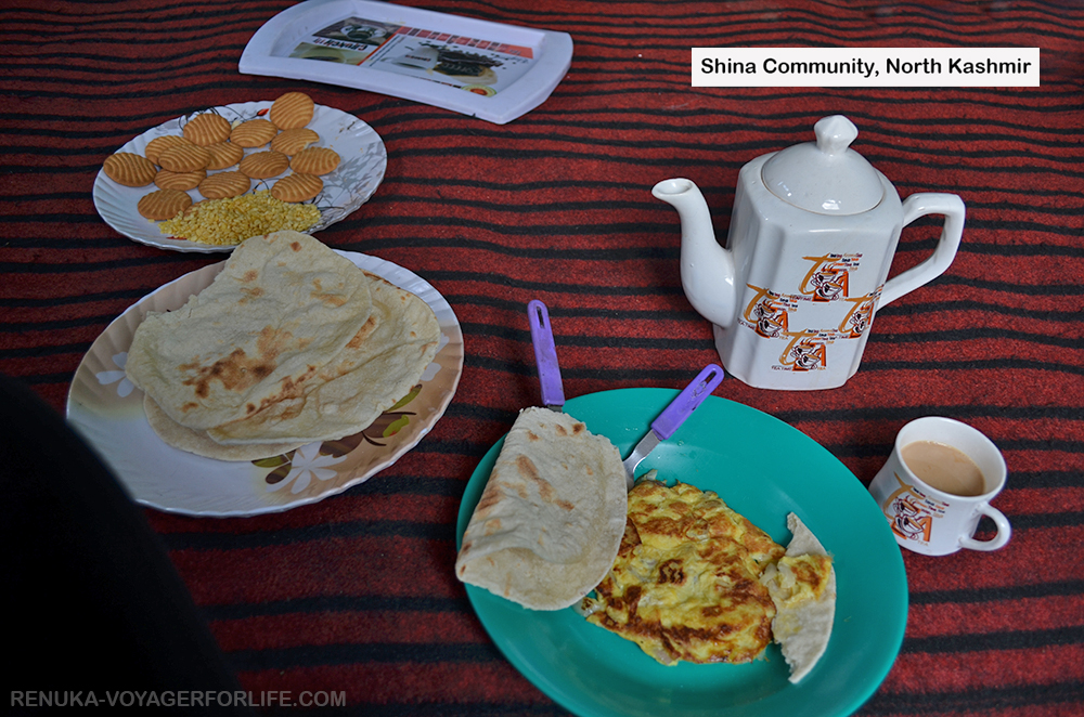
Find the distance between the omelette located at <696, 578> and the purple handled spoon located at <673, 417>.
~101 millimeters
How far into the scene is the purple handled spoon located at <673, 417>, counting from the camera?
~522 millimeters
Give me the range from the camera to the white ceramic teapot located at <803, 260>.
~505 millimeters
